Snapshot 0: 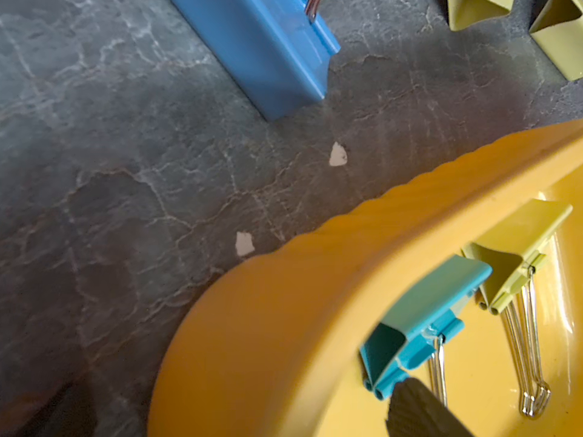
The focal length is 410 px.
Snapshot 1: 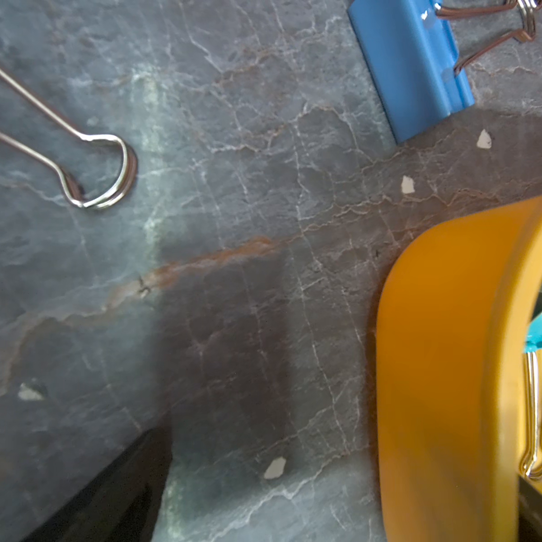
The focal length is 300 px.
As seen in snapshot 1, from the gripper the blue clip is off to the right.
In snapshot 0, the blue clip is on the right.
